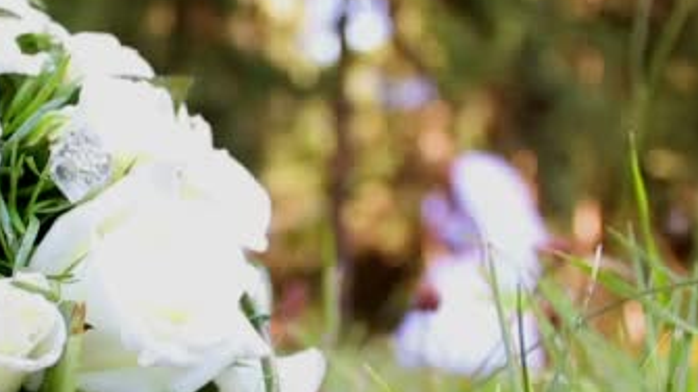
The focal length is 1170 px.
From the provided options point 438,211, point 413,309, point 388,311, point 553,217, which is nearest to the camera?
point 413,309

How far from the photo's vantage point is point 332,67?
3.17m

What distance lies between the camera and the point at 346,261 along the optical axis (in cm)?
281

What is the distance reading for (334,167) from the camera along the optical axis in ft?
10.4

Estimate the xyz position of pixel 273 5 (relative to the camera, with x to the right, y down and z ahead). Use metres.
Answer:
(-0.25, -0.64, 3.94)

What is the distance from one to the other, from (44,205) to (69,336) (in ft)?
0.21

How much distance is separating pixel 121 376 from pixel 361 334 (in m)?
0.91

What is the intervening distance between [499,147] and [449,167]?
0.39 meters

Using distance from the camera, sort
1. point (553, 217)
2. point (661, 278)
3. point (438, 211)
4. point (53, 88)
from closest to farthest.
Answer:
point (53, 88), point (661, 278), point (553, 217), point (438, 211)

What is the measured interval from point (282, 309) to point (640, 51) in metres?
0.30

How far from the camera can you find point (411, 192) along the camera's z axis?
4284mm

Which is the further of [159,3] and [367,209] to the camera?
[367,209]

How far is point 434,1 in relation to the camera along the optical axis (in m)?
3.00

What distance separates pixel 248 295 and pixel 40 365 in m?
0.14

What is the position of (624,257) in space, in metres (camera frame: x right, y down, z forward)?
(0.29, 0.06, 1.23)

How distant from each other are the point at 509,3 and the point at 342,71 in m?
0.48

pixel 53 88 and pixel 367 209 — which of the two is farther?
pixel 367 209

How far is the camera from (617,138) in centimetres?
348

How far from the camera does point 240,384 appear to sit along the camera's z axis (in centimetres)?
42

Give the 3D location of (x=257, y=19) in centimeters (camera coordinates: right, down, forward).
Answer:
(-27, -51, 342)

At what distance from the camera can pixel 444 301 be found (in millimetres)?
737

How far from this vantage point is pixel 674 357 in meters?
0.48

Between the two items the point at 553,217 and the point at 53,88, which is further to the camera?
the point at 553,217
